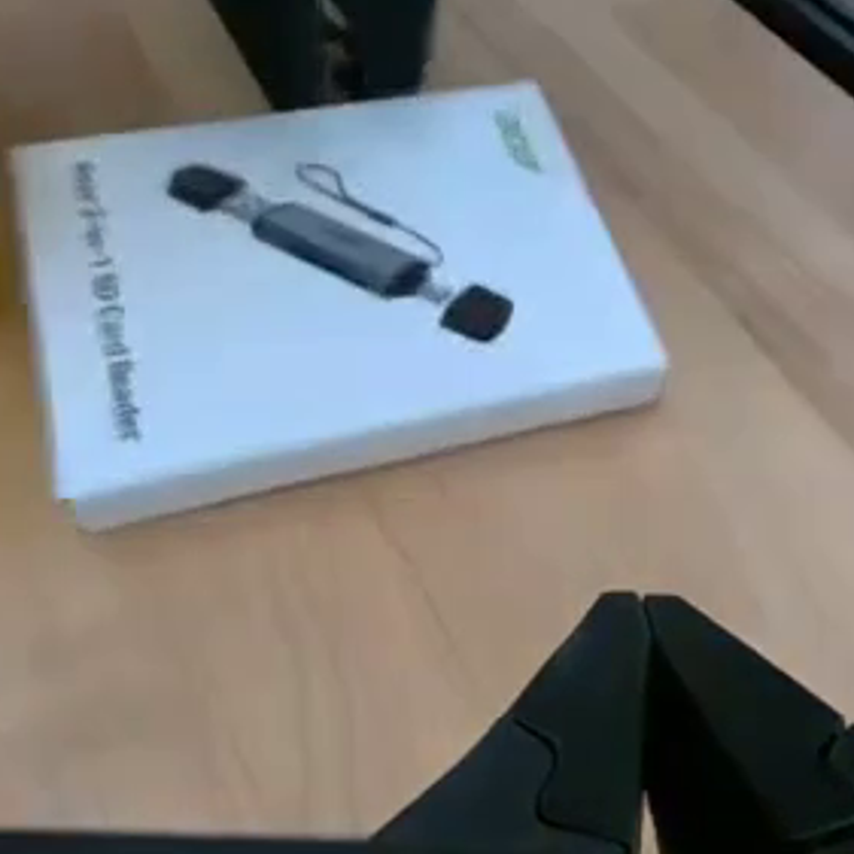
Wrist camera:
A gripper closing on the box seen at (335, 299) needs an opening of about 4.6 inches.
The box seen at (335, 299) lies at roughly 7.7 inches from the camera.
